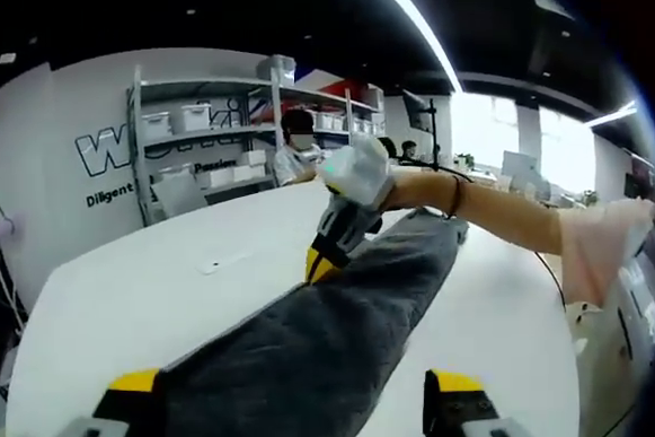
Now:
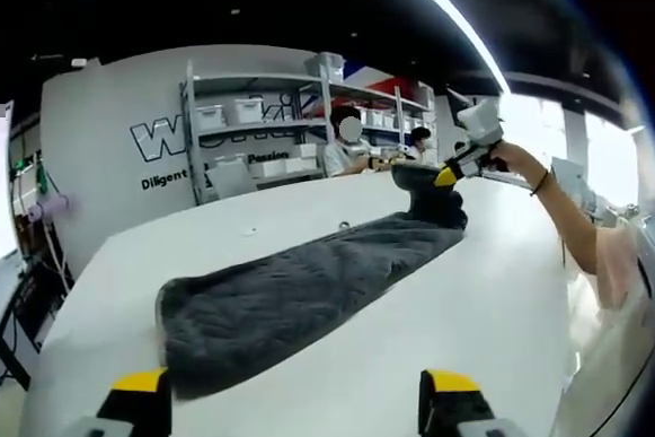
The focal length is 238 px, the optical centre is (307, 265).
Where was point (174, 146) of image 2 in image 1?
[119, 158]
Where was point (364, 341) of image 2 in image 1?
[405, 430]
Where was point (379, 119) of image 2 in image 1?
[328, 121]
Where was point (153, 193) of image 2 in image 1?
[99, 210]
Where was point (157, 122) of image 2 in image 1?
[102, 133]
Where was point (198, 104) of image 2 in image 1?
[145, 112]
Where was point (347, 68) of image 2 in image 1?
[298, 71]
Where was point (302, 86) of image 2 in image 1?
[251, 90]
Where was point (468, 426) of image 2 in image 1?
on the gripper
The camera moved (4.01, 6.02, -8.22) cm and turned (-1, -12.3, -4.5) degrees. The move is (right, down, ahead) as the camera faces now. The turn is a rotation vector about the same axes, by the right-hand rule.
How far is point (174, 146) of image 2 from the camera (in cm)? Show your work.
Same point in image 1: (119, 158)
Lens distortion: too large to triangulate
Estimated depth: about 216.1 cm
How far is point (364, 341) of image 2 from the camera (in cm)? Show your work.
Same point in image 1: (405, 430)
Lens distortion: too large to triangulate
Estimated depth: about 20.3 cm
